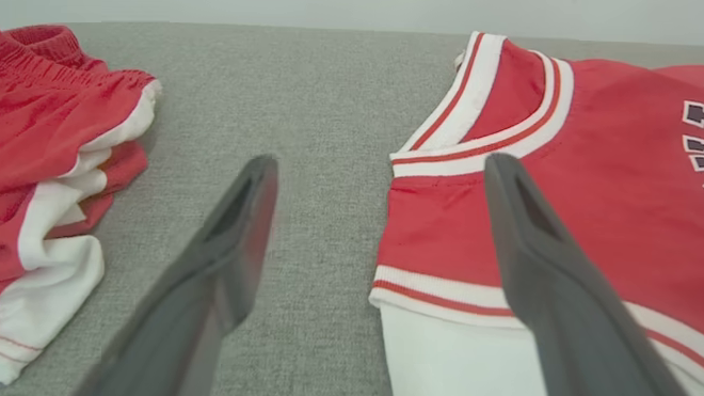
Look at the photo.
point (251, 260) camera range: 89 millimeters.
point (542, 296) camera range: 79 millimeters.
point (424, 306) camera range: 207 millimeters.
point (394, 218) camera range: 239 millimeters.
point (656, 158) camera range: 243 millimeters.
